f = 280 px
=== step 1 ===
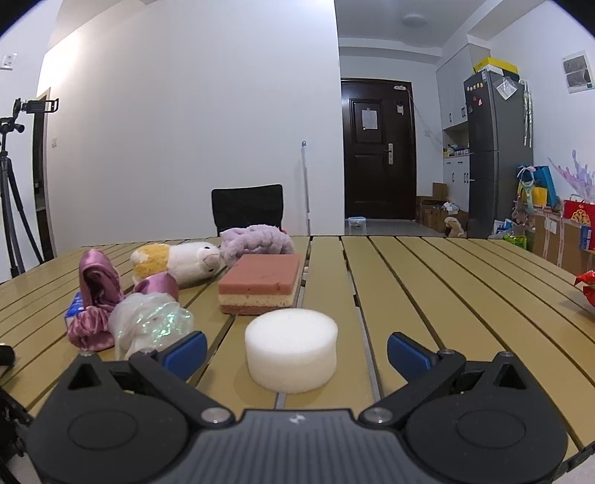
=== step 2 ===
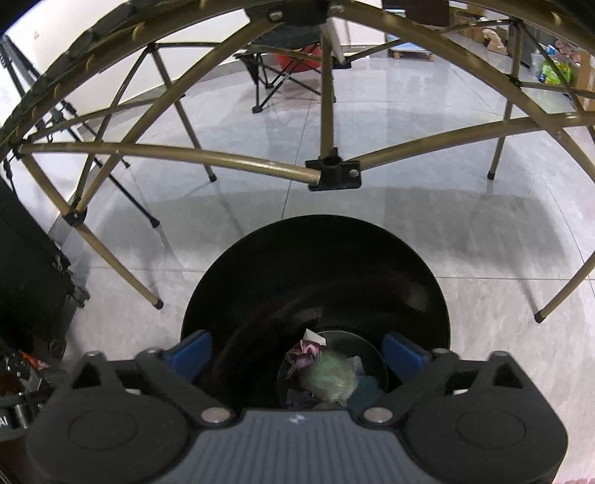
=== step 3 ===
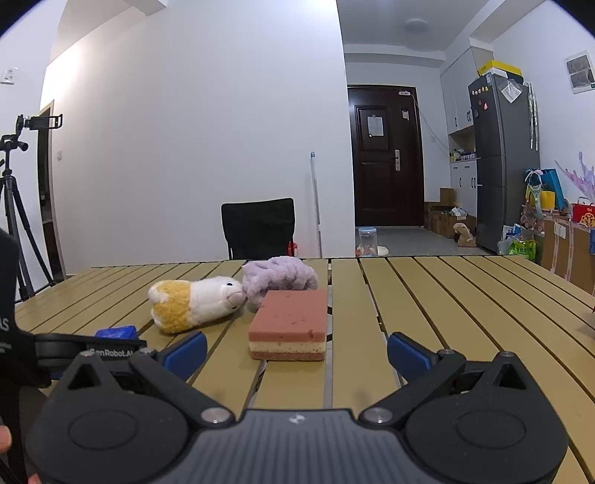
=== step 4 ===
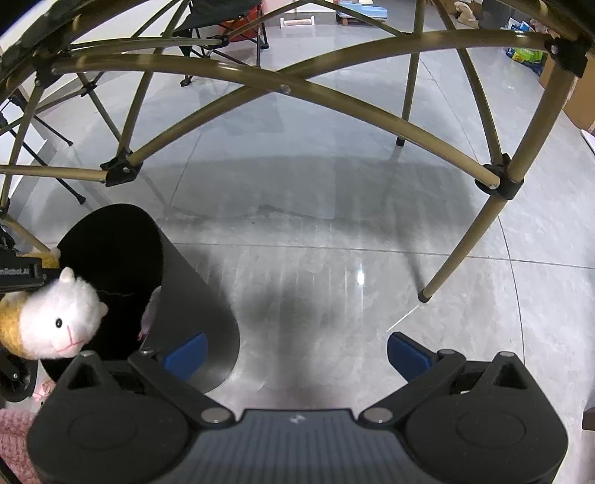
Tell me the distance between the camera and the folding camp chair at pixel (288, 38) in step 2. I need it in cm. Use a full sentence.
The camera sees the folding camp chair at pixel (288, 38) in step 2 at a depth of 88.8 cm.

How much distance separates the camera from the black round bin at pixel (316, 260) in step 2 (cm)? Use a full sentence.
The distance between the lens and the black round bin at pixel (316, 260) in step 2 is 30.1 cm.

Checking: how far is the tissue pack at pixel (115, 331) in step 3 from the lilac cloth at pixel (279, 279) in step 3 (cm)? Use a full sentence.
As the crow flies, the tissue pack at pixel (115, 331) in step 3 to the lilac cloth at pixel (279, 279) in step 3 is 20.6 cm.

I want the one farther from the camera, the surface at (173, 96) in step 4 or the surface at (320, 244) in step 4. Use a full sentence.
Of the surface at (173, 96) in step 4 and the surface at (320, 244) in step 4, the one farther from the camera is the surface at (173, 96) in step 4.

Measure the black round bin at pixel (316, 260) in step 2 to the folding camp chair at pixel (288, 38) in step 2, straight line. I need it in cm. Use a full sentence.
The segment joining the black round bin at pixel (316, 260) in step 2 and the folding camp chair at pixel (288, 38) in step 2 has a length of 115.6 cm.

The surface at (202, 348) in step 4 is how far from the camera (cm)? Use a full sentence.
The surface at (202, 348) in step 4 sits 12.3 cm from the camera.

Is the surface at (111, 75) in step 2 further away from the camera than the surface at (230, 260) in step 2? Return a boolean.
true

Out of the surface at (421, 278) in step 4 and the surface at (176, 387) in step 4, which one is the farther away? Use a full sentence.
Out of the surface at (421, 278) in step 4 and the surface at (176, 387) in step 4, the one further from the camera is the surface at (421, 278) in step 4.

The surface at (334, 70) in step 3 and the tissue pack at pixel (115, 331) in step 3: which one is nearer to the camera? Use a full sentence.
Comparing how far the surface at (334, 70) in step 3 and the tissue pack at pixel (115, 331) in step 3 are from the camera, the nearer is the tissue pack at pixel (115, 331) in step 3.

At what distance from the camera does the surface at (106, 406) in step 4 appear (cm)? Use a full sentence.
Measured from the camera, the surface at (106, 406) in step 4 is 4.9 cm away.

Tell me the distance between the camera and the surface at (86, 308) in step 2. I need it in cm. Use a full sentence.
From the lens, the surface at (86, 308) in step 2 is about 61.6 cm away.

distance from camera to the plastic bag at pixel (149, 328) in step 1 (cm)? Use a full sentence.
The plastic bag at pixel (149, 328) in step 1 is at a depth of 15.2 cm.

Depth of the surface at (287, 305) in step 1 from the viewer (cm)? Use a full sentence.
The surface at (287, 305) in step 1 appears at a camera distance of 24.5 cm.

